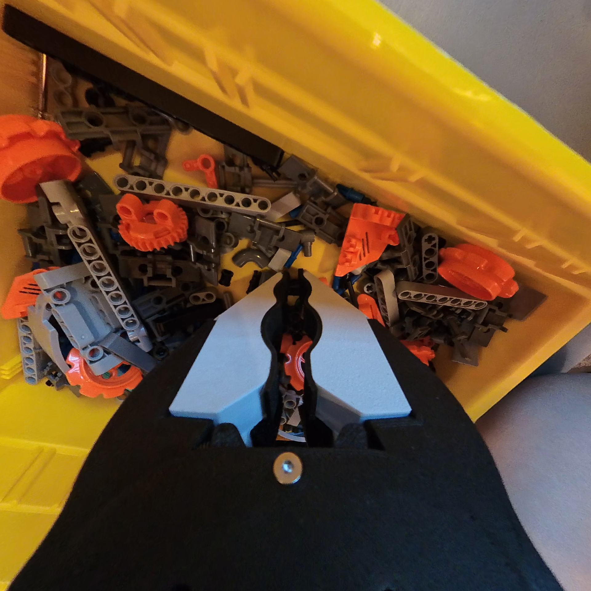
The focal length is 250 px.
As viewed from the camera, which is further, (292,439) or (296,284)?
(292,439)

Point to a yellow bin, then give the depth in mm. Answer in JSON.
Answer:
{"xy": [367, 105], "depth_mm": 46}

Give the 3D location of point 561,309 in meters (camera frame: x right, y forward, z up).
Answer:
(0.141, 0.132, -0.008)

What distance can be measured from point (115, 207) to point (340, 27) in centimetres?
12.3

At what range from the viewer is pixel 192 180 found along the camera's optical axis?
0.12 m

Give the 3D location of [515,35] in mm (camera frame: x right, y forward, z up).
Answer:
(98, 111, 117)

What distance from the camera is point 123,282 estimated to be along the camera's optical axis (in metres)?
0.13

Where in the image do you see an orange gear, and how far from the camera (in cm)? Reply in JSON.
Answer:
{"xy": [295, 358], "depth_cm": 15.9}

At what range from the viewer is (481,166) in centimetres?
4.9

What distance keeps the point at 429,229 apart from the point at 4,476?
9.72 inches

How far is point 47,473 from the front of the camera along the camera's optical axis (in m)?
0.13

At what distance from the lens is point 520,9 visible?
10.7 cm

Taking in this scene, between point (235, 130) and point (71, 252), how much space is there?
0.11 m

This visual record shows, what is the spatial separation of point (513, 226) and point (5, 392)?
261 millimetres

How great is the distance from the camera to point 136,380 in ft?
0.49

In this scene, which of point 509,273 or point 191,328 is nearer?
point 509,273

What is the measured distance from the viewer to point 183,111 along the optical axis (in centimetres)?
9.9

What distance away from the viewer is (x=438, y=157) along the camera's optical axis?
0.175ft

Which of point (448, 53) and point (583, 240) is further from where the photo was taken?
point (448, 53)
